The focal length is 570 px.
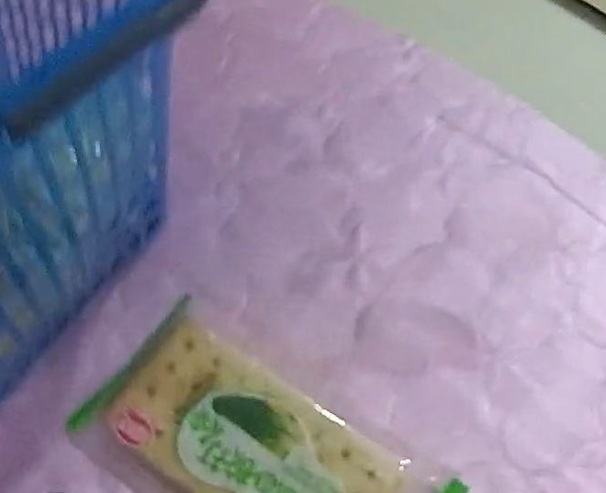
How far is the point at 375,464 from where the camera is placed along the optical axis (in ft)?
0.608

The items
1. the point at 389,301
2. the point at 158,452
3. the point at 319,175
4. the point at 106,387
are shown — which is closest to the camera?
the point at 158,452

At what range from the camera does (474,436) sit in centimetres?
20.3

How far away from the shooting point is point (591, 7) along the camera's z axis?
1182 mm

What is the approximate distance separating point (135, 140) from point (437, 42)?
3.151ft

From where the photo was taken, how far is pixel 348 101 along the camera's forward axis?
291mm

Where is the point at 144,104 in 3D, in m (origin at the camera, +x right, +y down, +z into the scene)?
(-0.047, -0.044, 0.162)

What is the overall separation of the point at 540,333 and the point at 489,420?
0.049 meters

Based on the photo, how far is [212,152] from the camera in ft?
0.863

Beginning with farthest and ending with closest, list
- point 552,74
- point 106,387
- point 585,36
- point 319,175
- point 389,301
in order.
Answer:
point 585,36
point 552,74
point 319,175
point 389,301
point 106,387

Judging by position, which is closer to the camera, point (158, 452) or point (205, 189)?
point (158, 452)

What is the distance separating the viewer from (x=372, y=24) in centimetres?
33.2

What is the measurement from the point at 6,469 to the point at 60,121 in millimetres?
134

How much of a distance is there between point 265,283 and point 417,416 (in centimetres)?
8.1

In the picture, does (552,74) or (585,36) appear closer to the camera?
(552,74)

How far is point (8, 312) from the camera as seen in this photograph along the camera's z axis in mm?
159

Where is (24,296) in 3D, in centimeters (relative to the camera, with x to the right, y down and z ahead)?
(-8.8, 1.3, 16.1)

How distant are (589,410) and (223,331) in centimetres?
16.0

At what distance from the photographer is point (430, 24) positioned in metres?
1.036

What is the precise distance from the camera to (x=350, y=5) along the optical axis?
104.3cm

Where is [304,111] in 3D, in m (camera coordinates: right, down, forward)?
(0.001, -0.070, 0.283)

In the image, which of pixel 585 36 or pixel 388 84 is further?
pixel 585 36

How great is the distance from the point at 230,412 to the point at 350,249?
91 mm
